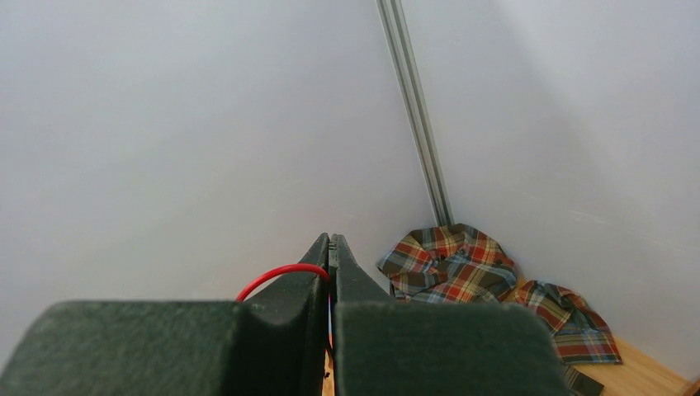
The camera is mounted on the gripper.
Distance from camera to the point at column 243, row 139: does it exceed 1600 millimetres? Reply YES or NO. NO
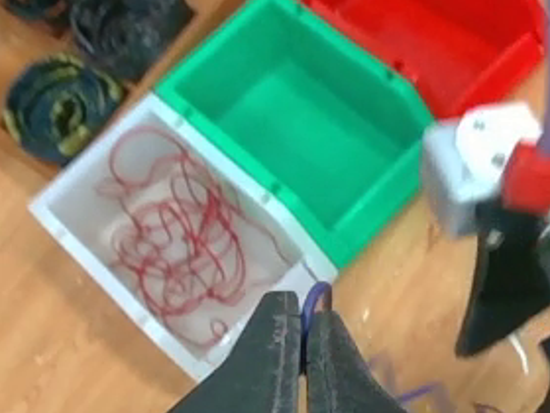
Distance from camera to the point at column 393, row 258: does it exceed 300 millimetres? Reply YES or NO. YES
